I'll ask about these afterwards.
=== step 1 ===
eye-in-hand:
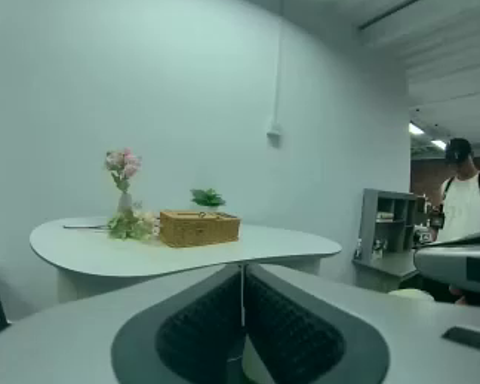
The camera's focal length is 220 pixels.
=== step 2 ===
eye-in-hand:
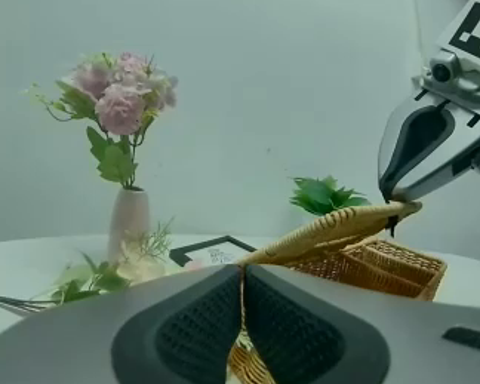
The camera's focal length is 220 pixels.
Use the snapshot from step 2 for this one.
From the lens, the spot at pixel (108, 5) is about 39cm away.
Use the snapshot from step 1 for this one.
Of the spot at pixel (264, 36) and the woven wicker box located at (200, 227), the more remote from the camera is the spot at pixel (264, 36).
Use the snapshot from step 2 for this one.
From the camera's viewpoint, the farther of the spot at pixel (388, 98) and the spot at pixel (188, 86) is the spot at pixel (388, 98).
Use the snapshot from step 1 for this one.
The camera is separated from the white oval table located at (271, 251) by 84cm.
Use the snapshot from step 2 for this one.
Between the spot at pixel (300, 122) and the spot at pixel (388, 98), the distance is 34cm.
